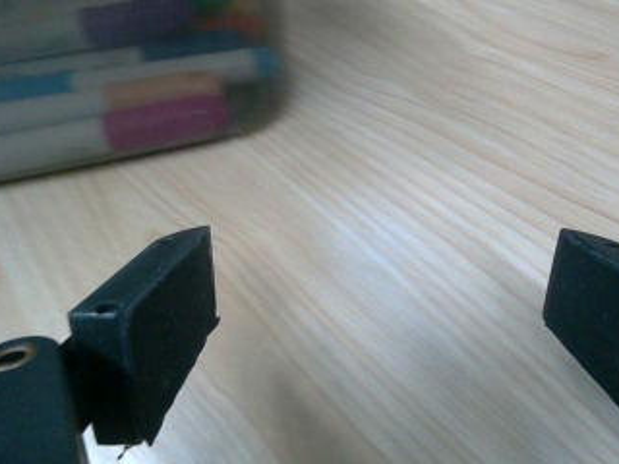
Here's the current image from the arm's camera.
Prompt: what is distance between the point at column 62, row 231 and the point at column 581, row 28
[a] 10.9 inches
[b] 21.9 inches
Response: a

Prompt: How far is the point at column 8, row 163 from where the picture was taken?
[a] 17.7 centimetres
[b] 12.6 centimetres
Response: a

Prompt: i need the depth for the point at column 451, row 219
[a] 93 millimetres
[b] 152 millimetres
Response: b

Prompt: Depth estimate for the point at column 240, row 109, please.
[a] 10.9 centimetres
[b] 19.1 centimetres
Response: b

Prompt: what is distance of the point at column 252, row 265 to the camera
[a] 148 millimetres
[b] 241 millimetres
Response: a

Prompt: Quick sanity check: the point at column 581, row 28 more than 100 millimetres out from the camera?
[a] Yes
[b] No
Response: a

